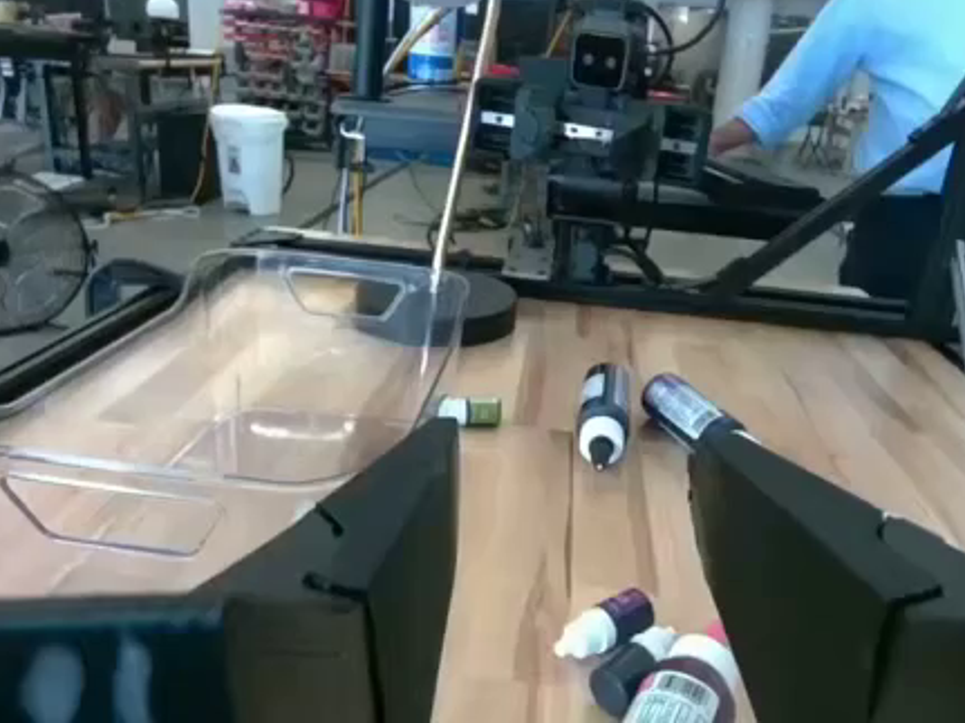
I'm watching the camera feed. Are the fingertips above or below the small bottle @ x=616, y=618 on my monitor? above
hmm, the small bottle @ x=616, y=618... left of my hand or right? right
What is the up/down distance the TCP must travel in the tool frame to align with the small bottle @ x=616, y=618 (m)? 0.169 metres down
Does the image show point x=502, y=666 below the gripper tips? yes
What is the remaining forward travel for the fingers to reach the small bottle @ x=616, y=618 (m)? about 0.153 metres
